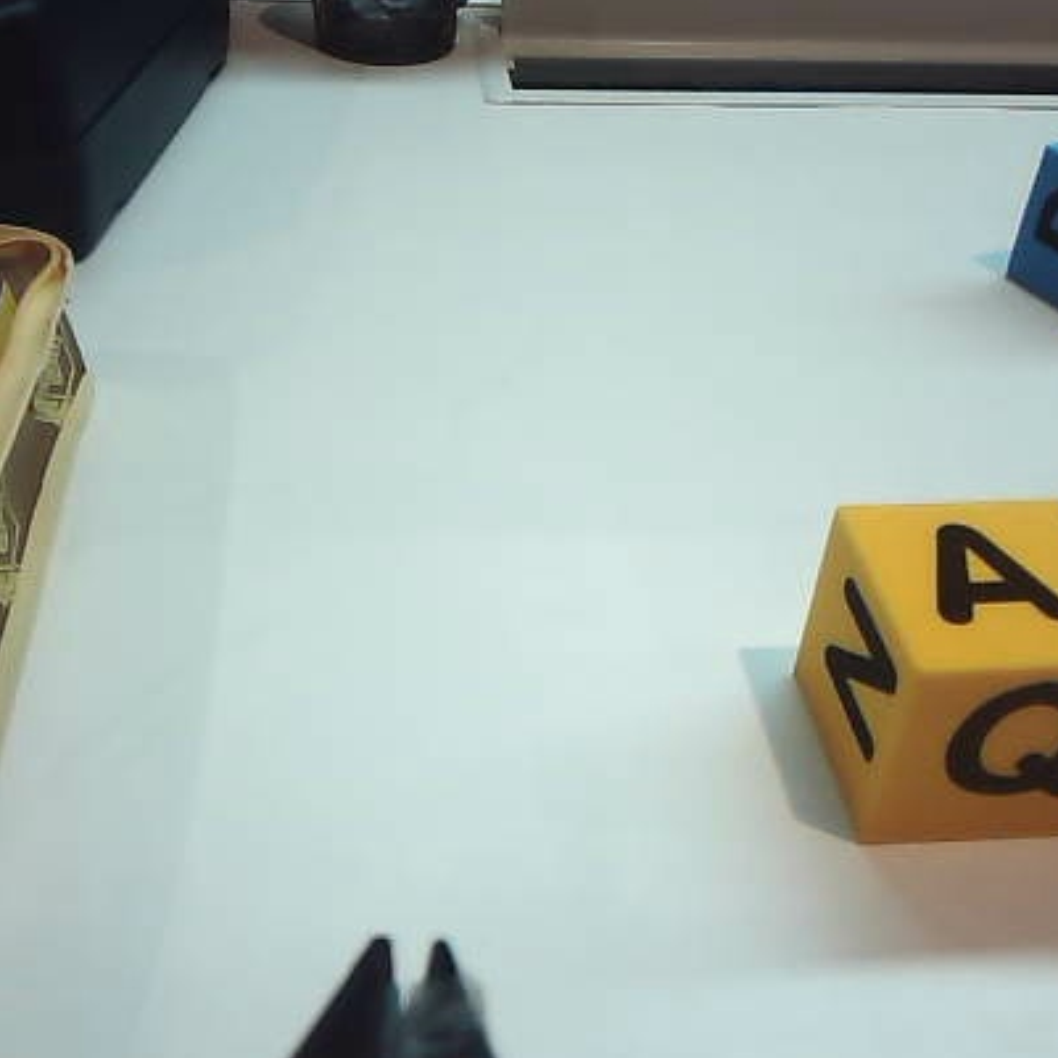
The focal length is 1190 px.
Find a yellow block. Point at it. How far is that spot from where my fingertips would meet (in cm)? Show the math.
Where the fingertips would meet: at (406, 987), depth: about 9.5 cm
Yellow block: at (985, 668), depth: about 21.9 cm
Ahead = object depth - fingertip depth = 21.9 - 9.5 = 12.4 cm
Right of the fingertips: about 9.3 cm
Down from the fingertips: about -0.8 cm
Total distance = sqrt(ahead^2 + right^2 + down^2) = sqrt(12.4^2 + 9.3^2 + (-0.8)^2) = 15.5 cm
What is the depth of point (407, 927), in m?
0.229
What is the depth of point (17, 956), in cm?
22.2
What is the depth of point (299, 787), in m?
0.254
